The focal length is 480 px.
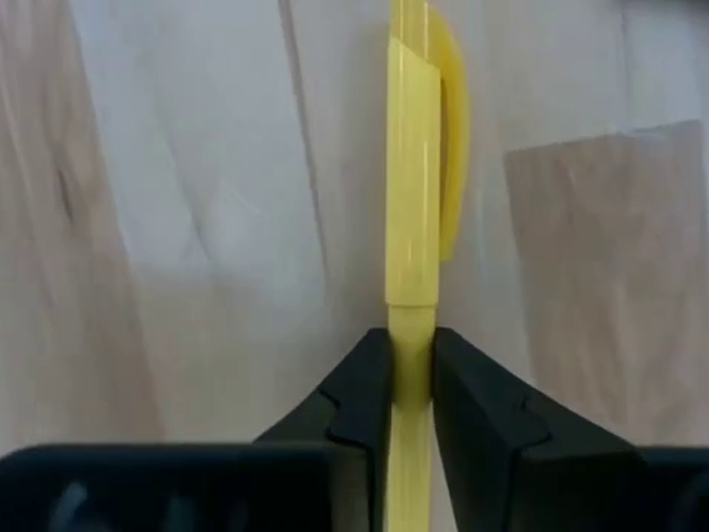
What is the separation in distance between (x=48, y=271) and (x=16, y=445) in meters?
0.04

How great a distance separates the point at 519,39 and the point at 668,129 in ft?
0.12

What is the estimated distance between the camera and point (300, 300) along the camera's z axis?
95mm

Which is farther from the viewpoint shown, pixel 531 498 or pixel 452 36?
pixel 452 36

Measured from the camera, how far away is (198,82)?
8.8cm

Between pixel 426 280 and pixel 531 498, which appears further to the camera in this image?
pixel 426 280

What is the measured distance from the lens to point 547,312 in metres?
0.10

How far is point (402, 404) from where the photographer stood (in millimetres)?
95

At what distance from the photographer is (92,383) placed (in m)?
0.10

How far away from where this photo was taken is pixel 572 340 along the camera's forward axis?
0.323 feet

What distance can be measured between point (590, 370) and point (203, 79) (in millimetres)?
97

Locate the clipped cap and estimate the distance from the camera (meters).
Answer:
(430,148), 0.089 meters

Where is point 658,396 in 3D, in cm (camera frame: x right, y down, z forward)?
(6.6, 2.9, 10.1)

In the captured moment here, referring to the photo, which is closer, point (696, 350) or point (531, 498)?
point (531, 498)

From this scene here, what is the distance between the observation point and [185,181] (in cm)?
9.1

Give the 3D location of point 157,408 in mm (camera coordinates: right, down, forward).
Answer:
(-40, 29, 98)

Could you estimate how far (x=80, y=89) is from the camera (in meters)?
0.09
